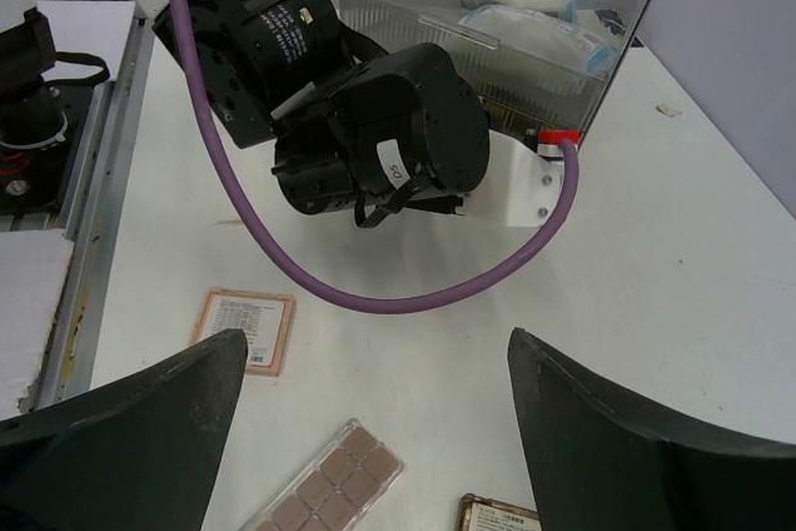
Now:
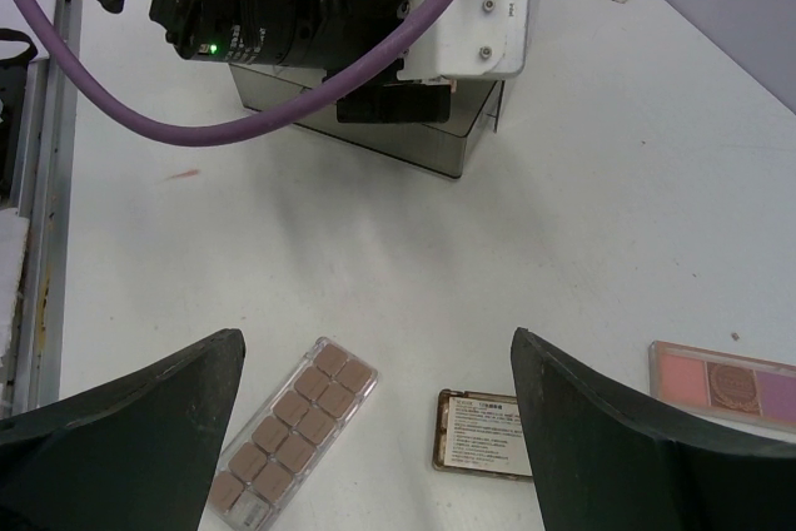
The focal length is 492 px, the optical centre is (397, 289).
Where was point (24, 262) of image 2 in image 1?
[63, 286]
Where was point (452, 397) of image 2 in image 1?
[475, 503]
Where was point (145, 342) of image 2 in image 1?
hidden
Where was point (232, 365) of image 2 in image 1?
on the gripper
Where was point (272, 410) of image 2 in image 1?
[295, 489]
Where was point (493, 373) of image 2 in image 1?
[516, 482]
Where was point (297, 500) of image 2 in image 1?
out of view
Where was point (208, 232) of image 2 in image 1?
[250, 286]
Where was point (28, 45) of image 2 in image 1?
[101, 69]
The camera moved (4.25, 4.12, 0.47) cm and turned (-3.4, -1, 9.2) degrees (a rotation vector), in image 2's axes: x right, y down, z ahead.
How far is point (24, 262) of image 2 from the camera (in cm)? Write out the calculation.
In image 1: (63, 286)
Lens distortion: small
Without the rotation = (63, 286) rotated by (3.4, 1, -9.2) degrees = (77, 309)
Shift in x = 77 - 24 = 53 px
Pixels from centre = 77 - 397 = -320 px
Depth = (focal length × move right - pixels from centre × move ahead) / shift = (492 × 4.25 - (-320) × 0.47) / 53 = (2091 - (-150.4)) / 53 = 2241.4 / 53 = 42.3 cm
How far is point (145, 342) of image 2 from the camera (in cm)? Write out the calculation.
In image 1: hidden, so can't triangulate
Depth by eye ≈ 36.4 cm
